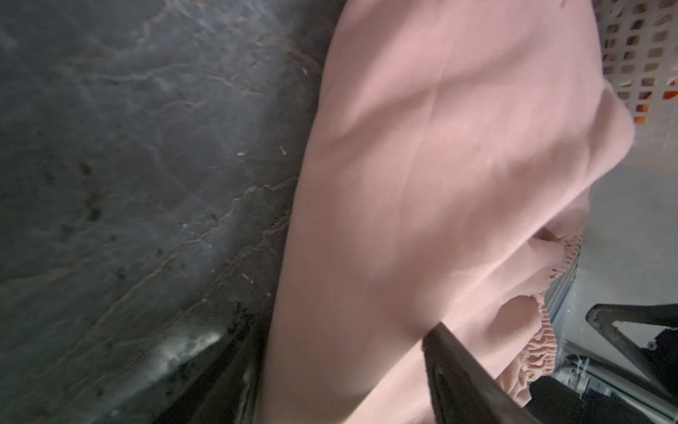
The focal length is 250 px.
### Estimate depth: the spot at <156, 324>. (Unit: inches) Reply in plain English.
The distance between the lens and the spot at <156, 324> is 3.1in.

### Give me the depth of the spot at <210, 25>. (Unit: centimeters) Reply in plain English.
From the viewpoint of this photo, the spot at <210, 25> is 6.8cm away.

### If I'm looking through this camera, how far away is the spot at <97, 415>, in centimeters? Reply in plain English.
The spot at <97, 415> has a depth from the camera of 7.4cm.

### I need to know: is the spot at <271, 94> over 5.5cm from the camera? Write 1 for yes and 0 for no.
1

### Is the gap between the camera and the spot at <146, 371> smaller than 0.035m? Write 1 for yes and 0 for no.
0

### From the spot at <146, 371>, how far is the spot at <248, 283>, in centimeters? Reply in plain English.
The actual distance between the spot at <146, 371> and the spot at <248, 283> is close to 3.7cm.

